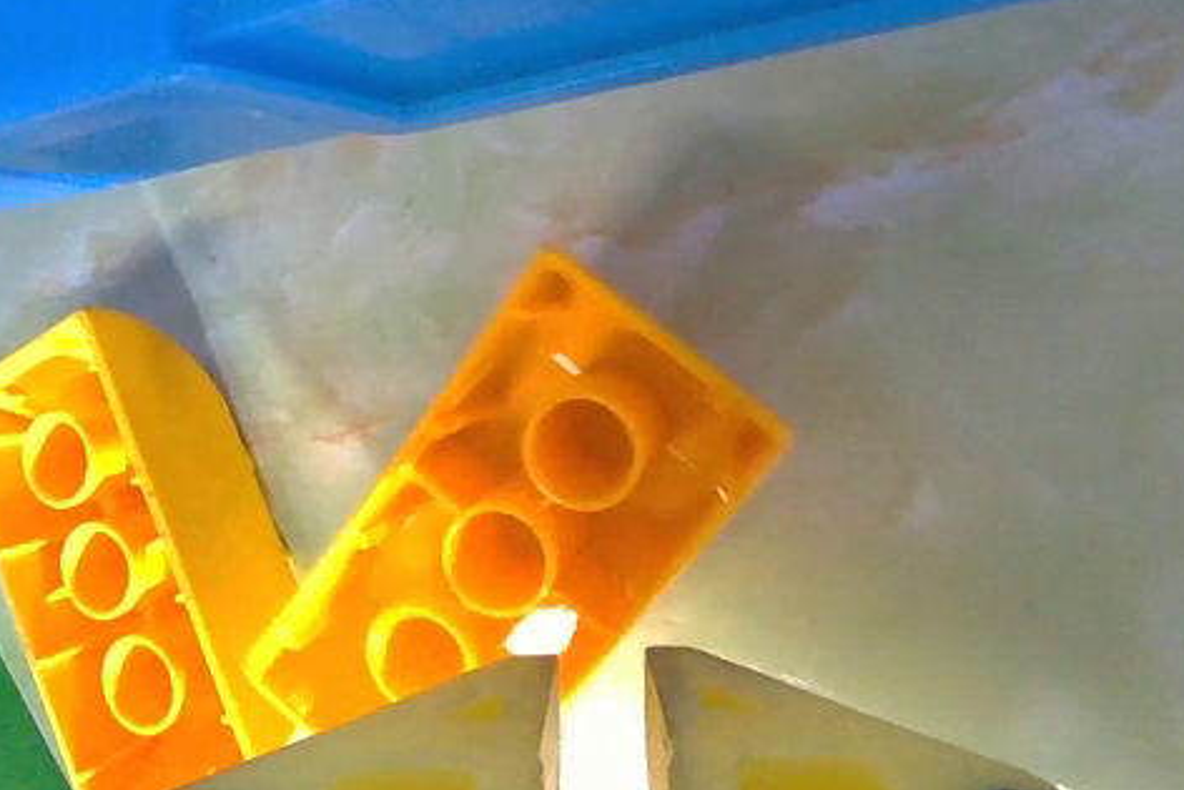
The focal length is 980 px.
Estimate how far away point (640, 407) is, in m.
0.104
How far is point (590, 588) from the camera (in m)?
0.106
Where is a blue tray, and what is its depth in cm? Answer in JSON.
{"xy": [21, 13], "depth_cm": 8.5}
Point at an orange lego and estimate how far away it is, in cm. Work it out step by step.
Location: (585, 452)
Edges: (394, 461), (623, 633)
Size in the image = sqrt((623 - 394)^2 + (633 - 461)^2) = 286 px
Physical size ≈ 3.2 cm
Distance = focal length * physical size / size in the image = 980 * 3.2 / 286 = 11.0 cm
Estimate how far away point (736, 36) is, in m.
0.092
